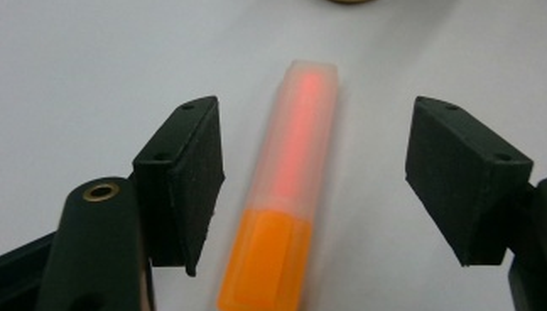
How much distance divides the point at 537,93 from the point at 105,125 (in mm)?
212

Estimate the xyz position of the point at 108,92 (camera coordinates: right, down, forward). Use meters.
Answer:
(-0.087, -0.034, 0.197)

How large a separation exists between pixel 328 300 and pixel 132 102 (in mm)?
136

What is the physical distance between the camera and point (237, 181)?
0.529ft

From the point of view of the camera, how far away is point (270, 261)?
0.125 metres

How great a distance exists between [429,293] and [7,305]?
0.401 ft

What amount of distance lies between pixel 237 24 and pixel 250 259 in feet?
0.477

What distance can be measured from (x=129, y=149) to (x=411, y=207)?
0.129 meters

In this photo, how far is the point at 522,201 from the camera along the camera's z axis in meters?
0.074

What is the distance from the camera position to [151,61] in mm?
207

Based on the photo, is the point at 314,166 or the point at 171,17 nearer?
the point at 314,166

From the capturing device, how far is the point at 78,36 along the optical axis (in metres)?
0.225

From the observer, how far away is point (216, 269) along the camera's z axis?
0.467 feet

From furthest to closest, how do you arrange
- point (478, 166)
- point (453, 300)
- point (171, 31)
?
1. point (171, 31)
2. point (453, 300)
3. point (478, 166)

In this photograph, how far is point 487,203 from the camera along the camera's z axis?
0.074 m

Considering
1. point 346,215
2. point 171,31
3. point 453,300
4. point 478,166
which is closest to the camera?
point 478,166

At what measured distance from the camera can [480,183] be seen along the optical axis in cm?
7.4

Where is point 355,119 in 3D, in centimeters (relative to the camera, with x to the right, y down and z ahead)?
(3.9, -1.7, 17.3)

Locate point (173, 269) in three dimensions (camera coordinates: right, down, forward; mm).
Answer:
(-38, 44, 144)

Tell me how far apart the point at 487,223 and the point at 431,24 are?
0.160 meters

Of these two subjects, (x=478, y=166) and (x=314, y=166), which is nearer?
(x=478, y=166)

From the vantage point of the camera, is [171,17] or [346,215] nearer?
[346,215]

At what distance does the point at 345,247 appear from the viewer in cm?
14.2
